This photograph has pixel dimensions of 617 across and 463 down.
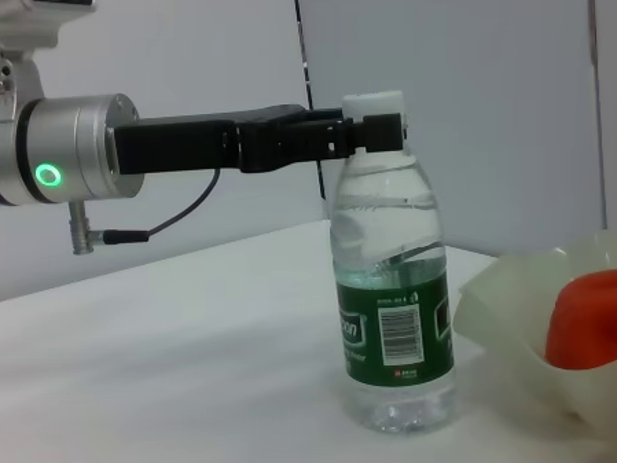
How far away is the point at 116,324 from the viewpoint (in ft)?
2.28

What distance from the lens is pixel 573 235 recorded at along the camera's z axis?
0.66 meters

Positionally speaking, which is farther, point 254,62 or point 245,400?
point 254,62

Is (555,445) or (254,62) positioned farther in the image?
(254,62)

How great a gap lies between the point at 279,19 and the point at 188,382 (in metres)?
0.49

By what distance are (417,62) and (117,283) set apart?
360 mm

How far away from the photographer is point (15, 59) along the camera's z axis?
443 millimetres

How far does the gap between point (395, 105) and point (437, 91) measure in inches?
14.08

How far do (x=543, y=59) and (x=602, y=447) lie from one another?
335 mm

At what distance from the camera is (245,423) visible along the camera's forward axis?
1.581 feet

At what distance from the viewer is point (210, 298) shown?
731 mm

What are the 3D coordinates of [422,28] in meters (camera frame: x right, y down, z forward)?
(0.104, -0.185, 0.752)

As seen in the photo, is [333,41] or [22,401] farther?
[333,41]

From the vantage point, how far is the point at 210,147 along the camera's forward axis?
42.3 cm

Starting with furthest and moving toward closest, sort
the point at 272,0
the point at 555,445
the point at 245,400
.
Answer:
1. the point at 272,0
2. the point at 245,400
3. the point at 555,445

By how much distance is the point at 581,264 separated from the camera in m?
0.53

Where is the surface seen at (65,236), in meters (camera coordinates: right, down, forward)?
(-0.249, 0.005, 0.860)

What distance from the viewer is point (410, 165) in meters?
0.42

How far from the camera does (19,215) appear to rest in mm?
837

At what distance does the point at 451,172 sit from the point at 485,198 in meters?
0.05

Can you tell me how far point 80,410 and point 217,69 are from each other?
18.28 inches

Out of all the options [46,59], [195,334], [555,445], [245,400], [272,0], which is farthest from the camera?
[272,0]

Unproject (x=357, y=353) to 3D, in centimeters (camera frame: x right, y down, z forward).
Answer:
(2.6, 6.4, 43.5)
